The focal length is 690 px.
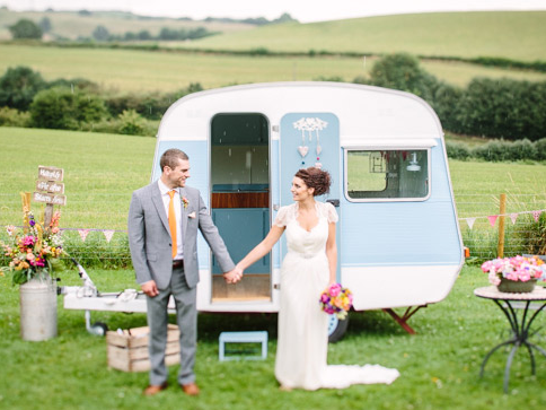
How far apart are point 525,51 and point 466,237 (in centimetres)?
3063

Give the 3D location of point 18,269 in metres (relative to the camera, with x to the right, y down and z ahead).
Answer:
(-2.60, 0.66, 7.07)

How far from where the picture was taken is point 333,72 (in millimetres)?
37564

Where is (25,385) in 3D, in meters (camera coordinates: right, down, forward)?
(-2.04, 1.49, 5.70)

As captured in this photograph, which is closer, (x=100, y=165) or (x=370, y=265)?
(x=370, y=265)

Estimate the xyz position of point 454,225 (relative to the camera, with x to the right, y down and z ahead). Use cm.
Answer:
(186, 21, 710)

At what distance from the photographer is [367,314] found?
838 centimetres

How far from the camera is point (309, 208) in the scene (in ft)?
19.0

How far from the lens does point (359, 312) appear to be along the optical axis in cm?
841

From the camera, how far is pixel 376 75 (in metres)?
36.8

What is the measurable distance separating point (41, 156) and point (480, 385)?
21.0 metres

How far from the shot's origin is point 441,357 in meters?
6.51

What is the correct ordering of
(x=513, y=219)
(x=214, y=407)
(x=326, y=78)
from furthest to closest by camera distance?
(x=326, y=78) > (x=513, y=219) > (x=214, y=407)

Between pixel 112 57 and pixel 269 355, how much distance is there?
121ft

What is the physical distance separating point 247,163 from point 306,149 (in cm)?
249

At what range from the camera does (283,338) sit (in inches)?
223

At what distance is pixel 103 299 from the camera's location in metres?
7.18

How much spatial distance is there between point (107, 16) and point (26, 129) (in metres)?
38.3

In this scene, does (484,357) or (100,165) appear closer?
(484,357)

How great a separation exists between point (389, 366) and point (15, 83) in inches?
1122

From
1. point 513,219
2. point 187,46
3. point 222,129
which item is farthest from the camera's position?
point 187,46

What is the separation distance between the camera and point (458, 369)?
20.0 ft

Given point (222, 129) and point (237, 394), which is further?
point (222, 129)
